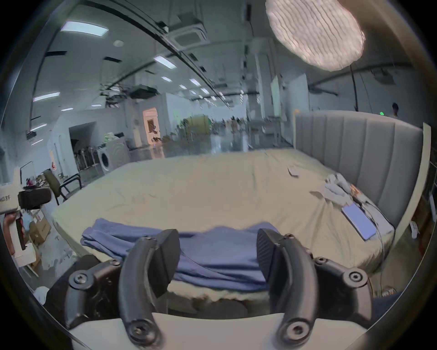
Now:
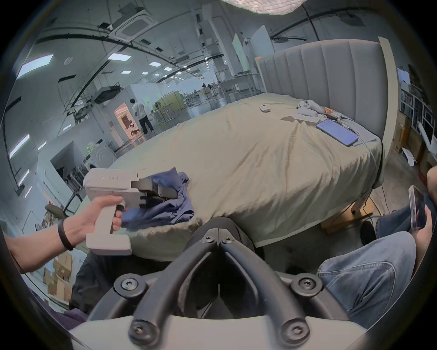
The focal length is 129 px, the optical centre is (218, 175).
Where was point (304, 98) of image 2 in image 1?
[333, 168]
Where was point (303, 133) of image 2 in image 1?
[328, 219]
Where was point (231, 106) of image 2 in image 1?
[258, 155]
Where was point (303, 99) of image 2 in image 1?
[332, 169]
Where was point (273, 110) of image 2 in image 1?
[301, 176]
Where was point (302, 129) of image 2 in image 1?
[328, 212]
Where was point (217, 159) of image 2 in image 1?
[238, 225]
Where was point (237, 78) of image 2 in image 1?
[266, 121]
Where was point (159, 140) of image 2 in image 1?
[177, 166]
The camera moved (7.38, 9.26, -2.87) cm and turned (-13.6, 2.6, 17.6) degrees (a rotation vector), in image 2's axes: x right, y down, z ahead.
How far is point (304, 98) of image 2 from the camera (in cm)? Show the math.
In image 1: (333, 168)
Lens distortion: too large to triangulate
Estimated depth ≈ 58.5 cm
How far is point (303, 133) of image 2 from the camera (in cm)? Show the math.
In image 1: (328, 219)
Lens distortion: too large to triangulate
Estimated depth ≈ 36.2 cm
